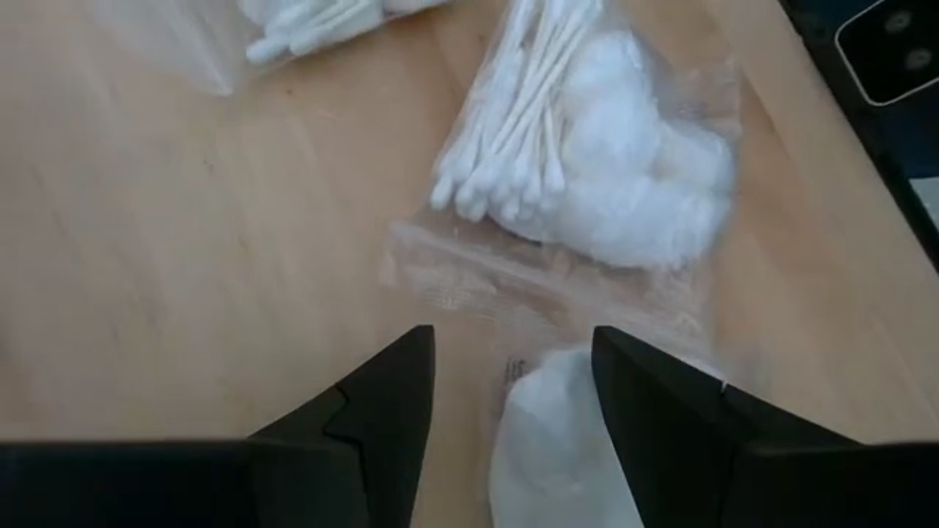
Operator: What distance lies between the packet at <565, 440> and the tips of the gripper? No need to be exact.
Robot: Estimated at 2 centimeters.
